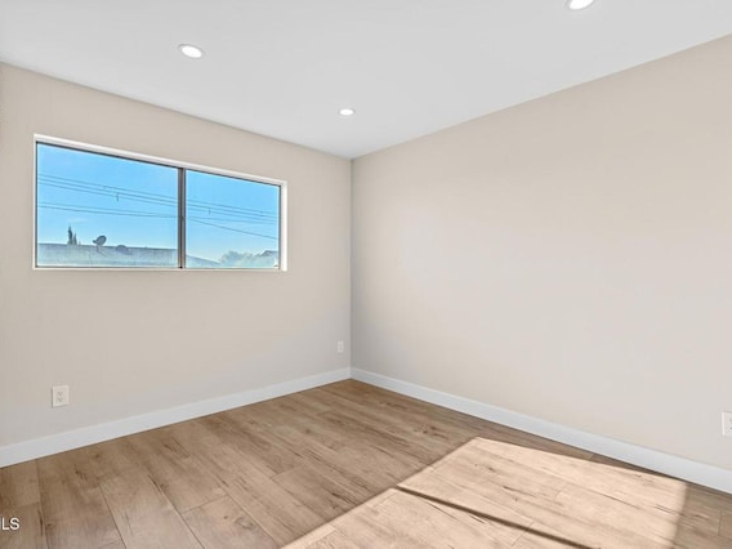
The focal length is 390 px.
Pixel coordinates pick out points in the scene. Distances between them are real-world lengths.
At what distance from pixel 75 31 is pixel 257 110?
1155mm

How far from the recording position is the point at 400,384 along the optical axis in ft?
12.3

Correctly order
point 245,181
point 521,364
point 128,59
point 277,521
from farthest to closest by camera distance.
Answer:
1. point 245,181
2. point 521,364
3. point 128,59
4. point 277,521

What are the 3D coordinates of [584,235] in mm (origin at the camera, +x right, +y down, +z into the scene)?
(1459, -263, 2533)

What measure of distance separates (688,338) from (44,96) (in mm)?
4152

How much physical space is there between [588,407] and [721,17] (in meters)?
2.28

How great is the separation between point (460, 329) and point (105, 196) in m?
2.90

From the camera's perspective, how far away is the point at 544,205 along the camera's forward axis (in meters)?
2.73

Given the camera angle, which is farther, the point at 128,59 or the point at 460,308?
the point at 460,308

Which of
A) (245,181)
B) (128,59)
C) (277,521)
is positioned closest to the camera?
(277,521)

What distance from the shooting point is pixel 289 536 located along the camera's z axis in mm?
1746

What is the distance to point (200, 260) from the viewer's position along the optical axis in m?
3.29

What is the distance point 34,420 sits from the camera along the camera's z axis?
8.08 feet

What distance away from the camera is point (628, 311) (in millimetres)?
2347

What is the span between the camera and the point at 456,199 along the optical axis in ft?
10.8

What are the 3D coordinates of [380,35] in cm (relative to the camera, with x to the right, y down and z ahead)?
(8, -128, 206)

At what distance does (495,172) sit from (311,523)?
2.65 meters

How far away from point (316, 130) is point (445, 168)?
1.19 metres

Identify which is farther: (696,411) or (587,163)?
(587,163)

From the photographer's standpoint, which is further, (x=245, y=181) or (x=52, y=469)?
(x=245, y=181)

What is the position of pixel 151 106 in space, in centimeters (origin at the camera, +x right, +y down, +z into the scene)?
(-160, -125, 292)

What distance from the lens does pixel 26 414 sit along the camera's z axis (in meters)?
2.44

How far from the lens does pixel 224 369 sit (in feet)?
10.9
